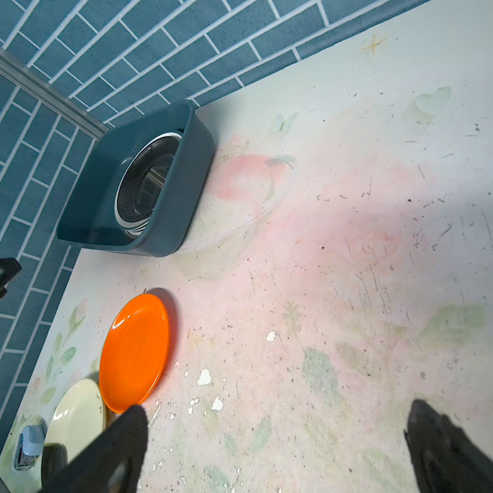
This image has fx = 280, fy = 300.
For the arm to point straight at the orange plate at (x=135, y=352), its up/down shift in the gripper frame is 21.3 cm down.
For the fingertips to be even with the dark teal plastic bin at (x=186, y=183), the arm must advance 36.0 cm.
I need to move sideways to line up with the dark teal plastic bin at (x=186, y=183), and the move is 12.3 cm to the left.
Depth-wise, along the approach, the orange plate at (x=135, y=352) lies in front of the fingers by 24.6 cm.
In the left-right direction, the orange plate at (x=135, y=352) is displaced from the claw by 19.7 cm to the left.
